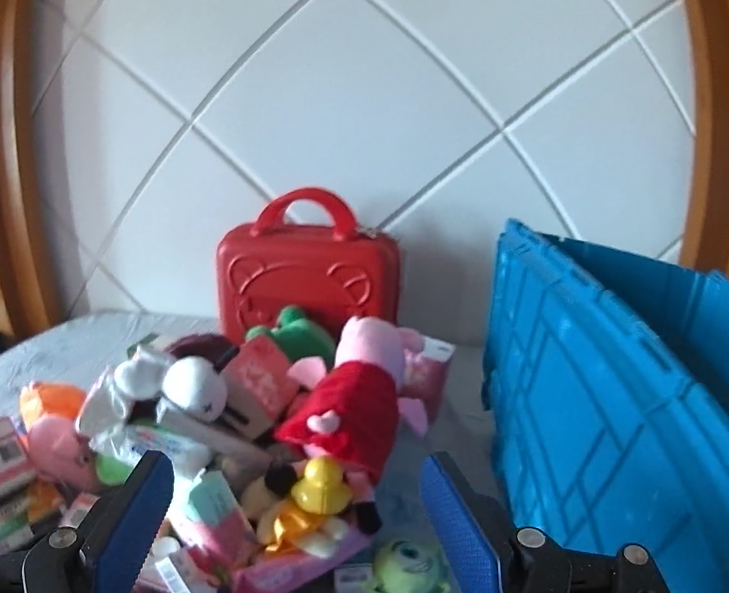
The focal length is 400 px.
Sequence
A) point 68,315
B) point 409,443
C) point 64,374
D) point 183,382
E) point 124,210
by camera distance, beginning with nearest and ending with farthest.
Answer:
point 183,382
point 409,443
point 64,374
point 124,210
point 68,315

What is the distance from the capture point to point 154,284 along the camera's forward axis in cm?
83.5

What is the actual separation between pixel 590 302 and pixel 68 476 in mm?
544

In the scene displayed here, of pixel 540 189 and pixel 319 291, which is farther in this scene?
pixel 540 189

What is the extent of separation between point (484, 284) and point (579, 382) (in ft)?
1.829

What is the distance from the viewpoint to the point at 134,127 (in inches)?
27.52

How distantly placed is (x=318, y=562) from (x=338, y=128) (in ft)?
2.209

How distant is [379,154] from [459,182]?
15.5 cm

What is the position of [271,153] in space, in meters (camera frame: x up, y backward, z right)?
(0.277, -0.717, -0.167)

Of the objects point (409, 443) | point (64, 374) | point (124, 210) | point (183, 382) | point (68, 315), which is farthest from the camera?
point (68, 315)

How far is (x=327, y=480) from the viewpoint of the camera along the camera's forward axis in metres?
0.305

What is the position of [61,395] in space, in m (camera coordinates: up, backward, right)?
(-0.124, -0.411, -0.405)

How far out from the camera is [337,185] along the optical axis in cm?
73.3

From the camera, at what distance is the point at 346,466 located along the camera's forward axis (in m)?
0.323

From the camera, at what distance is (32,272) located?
2.365 feet

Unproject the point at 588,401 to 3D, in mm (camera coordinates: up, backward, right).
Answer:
(-60, -219, 145)

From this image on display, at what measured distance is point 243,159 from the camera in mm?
722

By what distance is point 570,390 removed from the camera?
24.7 cm

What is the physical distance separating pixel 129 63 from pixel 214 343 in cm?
66.0

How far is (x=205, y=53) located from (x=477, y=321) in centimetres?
77.1

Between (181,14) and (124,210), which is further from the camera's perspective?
(124,210)

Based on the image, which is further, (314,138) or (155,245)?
(155,245)

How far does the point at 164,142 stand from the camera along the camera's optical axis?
71.2 centimetres
